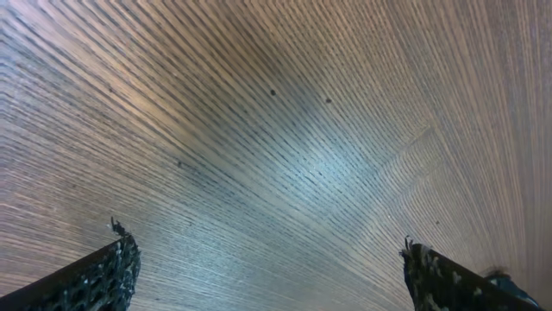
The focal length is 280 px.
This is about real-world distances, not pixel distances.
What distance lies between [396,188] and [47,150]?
0.596 ft

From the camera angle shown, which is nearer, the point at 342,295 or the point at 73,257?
the point at 73,257

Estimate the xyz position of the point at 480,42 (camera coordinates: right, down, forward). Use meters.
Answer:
(0.104, -0.058, 0.141)

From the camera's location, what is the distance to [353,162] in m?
0.155

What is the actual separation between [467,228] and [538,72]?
5.68 inches

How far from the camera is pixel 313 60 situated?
115 millimetres

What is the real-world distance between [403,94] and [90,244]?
0.541 ft

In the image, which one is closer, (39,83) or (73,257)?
(39,83)

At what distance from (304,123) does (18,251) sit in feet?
0.432

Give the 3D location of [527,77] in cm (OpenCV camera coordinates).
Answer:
(15.3, -4.8, 16.9)

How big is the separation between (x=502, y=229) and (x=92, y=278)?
1.160 feet

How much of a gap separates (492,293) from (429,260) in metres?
0.021

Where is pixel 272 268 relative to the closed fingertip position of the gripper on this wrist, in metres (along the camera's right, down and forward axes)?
(-0.001, 0.039, 0.086)

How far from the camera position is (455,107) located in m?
0.160

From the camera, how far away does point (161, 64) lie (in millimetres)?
96

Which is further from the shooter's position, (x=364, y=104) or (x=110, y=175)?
(x=364, y=104)

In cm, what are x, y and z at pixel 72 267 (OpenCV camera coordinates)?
(-5.1, 2.8, 7.0)

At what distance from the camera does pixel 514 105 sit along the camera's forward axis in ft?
0.589

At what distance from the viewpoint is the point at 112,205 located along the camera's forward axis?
0.118m

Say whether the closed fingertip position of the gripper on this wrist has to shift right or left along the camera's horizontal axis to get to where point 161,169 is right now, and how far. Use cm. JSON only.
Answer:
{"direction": "left", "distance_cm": 4.7}

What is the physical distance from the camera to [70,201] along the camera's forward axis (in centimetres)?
11.0

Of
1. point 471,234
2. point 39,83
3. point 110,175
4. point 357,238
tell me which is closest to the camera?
point 39,83

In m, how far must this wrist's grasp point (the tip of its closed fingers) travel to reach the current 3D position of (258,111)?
0.058

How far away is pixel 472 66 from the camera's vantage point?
0.148 metres

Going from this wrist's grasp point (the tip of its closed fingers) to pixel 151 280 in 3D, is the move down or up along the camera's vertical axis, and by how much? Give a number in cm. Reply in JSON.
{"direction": "down", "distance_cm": 3.3}

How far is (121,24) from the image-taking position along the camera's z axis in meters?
0.086

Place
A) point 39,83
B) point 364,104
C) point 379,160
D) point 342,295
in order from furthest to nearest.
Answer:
point 342,295 → point 379,160 → point 364,104 → point 39,83
